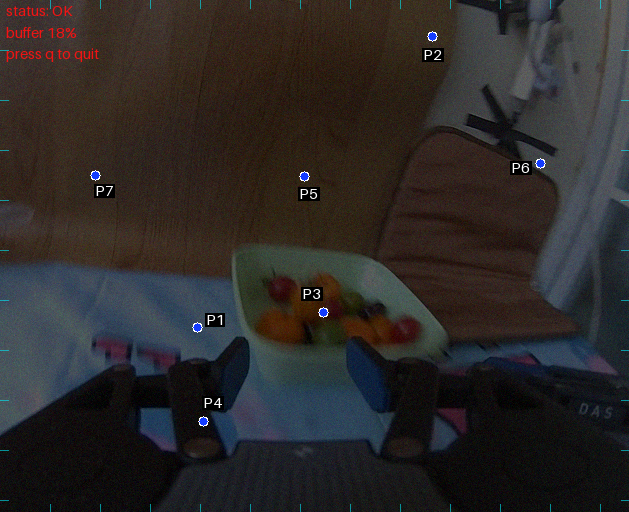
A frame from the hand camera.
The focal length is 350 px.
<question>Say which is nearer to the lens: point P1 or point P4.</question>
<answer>Closer: point P4</answer>
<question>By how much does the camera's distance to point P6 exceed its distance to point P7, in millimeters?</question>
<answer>I'd say 163 millimeters.</answer>
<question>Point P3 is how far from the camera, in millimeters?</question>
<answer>Estimated at 310 millimeters.</answer>
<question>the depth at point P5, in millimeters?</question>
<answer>It's about 409 millimeters away.</answer>
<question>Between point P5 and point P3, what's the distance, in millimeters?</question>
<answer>It comes to 179 millimeters.</answer>
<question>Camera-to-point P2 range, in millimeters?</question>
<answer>The camera is 326 millimeters from point P2.</answer>
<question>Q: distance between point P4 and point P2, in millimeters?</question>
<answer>Close to 425 millimeters.</answer>
